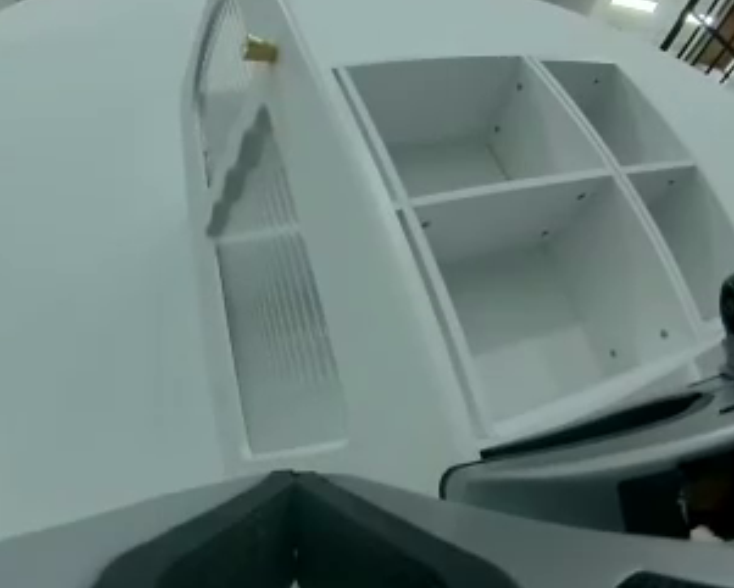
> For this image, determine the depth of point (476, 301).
70.7 centimetres
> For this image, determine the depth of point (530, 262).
75.6 centimetres
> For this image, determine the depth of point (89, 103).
80.9 centimetres
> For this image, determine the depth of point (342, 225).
18.9 centimetres
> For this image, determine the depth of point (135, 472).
51.3 centimetres
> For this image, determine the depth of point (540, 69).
65.6 centimetres
